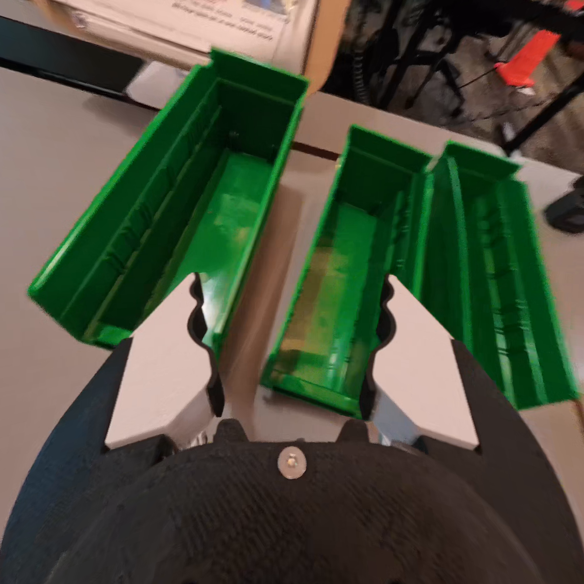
How far off is point (245, 268) from whoever took this picture? Use cm. Number only.
17.1

How far is point (285, 198) from me, looking through this camera? Use cm. Number only.
35.4

how far away is point (412, 289) from the camera in this shot
Use cm. Number only.
21.2

Would you say point (533, 99) or point (291, 343) is farther from the camera?
point (533, 99)

Estimate how far from the lens point (516, 414) is. Use cm. Number only.
6.3

Point (231, 123) — depth? Use cm. Number only.
30.2

What distance separates point (245, 268) from point (533, 99)? Use cm. Number only.
352.1

